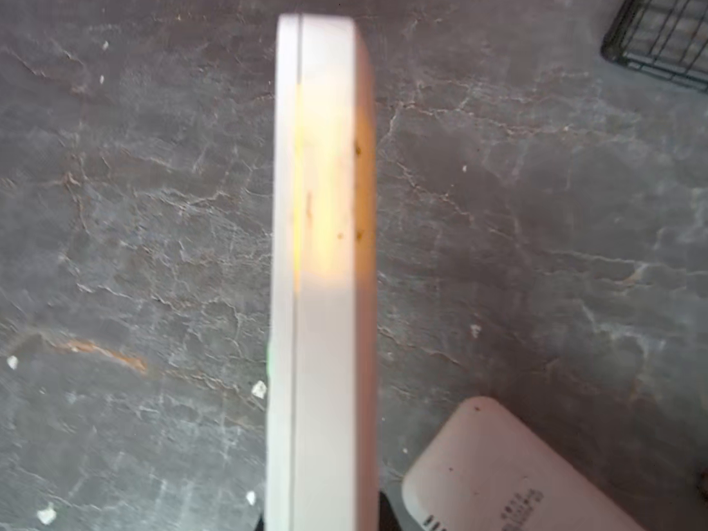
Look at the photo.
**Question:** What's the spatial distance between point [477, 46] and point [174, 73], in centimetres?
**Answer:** 19.1 centimetres

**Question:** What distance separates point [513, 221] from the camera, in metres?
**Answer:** 0.219 metres

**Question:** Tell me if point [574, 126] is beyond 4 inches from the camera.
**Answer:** Yes

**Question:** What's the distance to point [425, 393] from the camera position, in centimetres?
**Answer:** 19.5 centimetres

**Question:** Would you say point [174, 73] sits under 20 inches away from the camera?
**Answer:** Yes

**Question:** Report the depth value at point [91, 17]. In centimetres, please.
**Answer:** 31.1 centimetres

